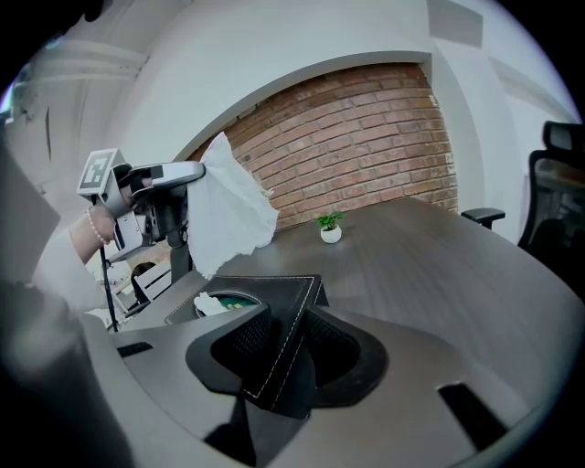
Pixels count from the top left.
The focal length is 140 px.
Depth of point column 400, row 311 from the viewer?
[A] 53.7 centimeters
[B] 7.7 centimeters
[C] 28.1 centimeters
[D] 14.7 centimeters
D
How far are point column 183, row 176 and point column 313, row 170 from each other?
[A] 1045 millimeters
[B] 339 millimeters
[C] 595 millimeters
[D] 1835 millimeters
C
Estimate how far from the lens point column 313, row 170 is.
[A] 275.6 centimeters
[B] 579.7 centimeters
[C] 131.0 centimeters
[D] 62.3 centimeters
D
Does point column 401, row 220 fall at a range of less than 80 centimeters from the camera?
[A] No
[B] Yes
B
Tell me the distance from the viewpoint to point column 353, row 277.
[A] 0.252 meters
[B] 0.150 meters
A
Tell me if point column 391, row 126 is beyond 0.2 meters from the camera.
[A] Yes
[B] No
A
